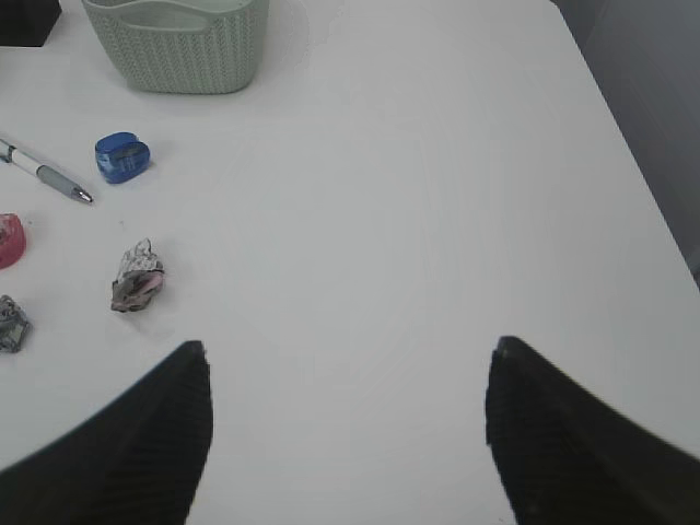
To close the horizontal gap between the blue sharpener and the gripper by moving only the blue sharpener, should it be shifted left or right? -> right
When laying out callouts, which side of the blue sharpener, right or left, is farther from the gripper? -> left
